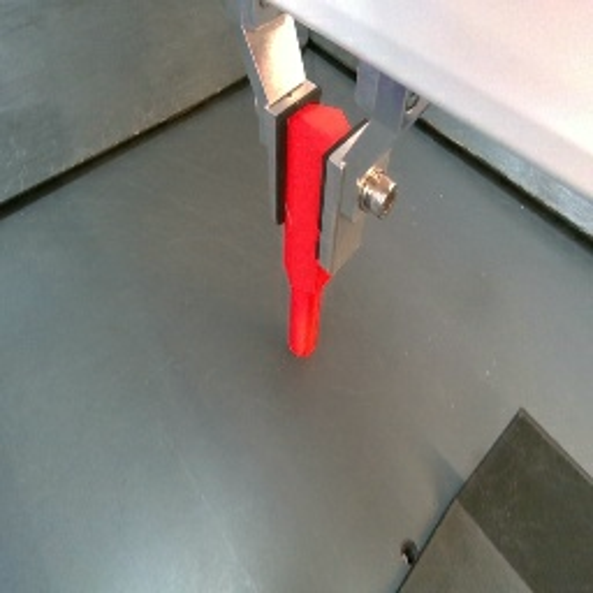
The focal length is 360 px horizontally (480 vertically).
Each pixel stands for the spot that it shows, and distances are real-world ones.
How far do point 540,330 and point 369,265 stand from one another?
103 mm

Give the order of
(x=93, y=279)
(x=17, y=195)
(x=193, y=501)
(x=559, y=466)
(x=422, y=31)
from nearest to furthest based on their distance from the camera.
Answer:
(x=422, y=31), (x=559, y=466), (x=193, y=501), (x=93, y=279), (x=17, y=195)

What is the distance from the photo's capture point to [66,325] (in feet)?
0.66

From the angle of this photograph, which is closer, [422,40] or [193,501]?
[422,40]

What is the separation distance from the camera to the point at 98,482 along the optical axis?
0.16 m

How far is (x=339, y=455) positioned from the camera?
0.17 m

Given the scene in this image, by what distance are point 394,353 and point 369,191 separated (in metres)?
0.10

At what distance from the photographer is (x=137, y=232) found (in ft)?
0.77

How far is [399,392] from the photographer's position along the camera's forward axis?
0.19 m

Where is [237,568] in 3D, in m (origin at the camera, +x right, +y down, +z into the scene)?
(-0.021, 0.083, 0.148)

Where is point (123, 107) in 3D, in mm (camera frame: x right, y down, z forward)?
(-123, -107, 267)

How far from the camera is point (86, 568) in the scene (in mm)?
146

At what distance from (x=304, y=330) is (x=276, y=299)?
0.04 m

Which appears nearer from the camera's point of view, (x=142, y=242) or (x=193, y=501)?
(x=193, y=501)

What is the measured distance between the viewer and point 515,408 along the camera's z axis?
0.19 metres

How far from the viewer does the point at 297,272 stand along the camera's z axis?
157 mm

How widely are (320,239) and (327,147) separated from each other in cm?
2.6

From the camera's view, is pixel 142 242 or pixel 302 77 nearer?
pixel 302 77

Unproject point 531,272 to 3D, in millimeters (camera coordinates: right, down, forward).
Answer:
(155, -13, 230)

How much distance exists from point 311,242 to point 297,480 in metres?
0.08

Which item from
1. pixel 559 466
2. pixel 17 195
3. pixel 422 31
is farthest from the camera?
pixel 17 195

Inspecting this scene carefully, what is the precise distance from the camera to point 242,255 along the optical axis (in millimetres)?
229

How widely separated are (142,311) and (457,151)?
0.25 metres
